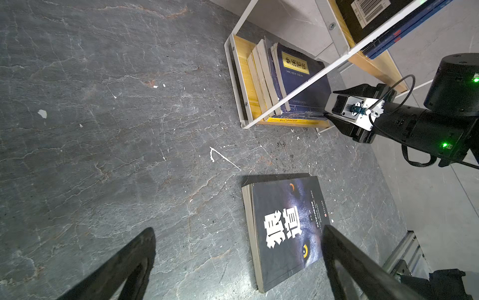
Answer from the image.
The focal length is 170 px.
Query: how far forward along the gripper's pointing direction is the yellow title label at pixel (x=295, y=64) relative to the finger tips
1: 16.4 cm 2: 31.1 cm
Result: 2: 31.1 cm
Query: Question for the scene: gripper goes 10 cm ahead in its facing direction — is the darker book at pixel (x=285, y=206) still beyond it?
1: No 2: Yes
Result: 2: Yes
Query: How much up-down offset separates the yellow title label at pixel (x=295, y=64) from the TCP's approach line in the tool frame?
1: 6.9 cm up 2: 6.9 cm down
Result: 1: 6.9 cm up
Query: how much do i slide the jaws over and up or down so they're lined up on the white frame bar at pixel (x=356, y=47)
1: 12.7 cm left and 9.3 cm down 2: 12.7 cm right and 9.3 cm up 3: 12.7 cm right and 9.3 cm down 4: 12.7 cm left and 9.3 cm up
Result: 2: 12.7 cm right and 9.3 cm up
Query: what depth is the white frame bar at pixel (x=356, y=47) at
1: 18.0 cm 2: 38.0 cm
Result: 1: 18.0 cm
Query: Gripper needs to go left or right to reach the yellow title label at pixel (x=295, y=64)?
1: left 2: right
Result: 2: right
Query: Horizontal alignment with the darker book at pixel (x=285, y=206) requires moving which way, left or right?
1: left 2: right
Result: 2: right
